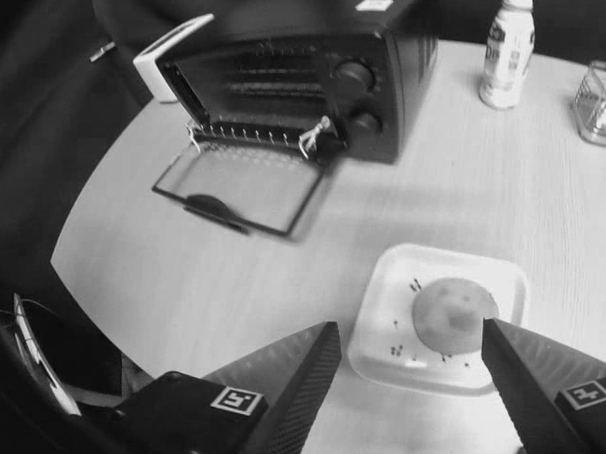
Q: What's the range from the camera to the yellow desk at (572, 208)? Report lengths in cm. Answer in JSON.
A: {"result_cm": 23.9}
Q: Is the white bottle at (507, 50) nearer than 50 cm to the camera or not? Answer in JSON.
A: {"result": true}
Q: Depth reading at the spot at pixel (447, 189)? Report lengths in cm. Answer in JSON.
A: {"result_cm": 31.9}
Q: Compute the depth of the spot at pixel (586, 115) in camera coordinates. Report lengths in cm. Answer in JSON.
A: {"result_cm": 24.8}
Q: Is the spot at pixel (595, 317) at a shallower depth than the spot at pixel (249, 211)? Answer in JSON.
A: {"result": true}
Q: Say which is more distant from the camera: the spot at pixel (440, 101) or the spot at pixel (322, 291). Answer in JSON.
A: {"result": "spot at pixel (440, 101)"}
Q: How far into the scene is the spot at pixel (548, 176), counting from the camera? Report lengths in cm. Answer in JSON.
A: {"result_cm": 26.9}
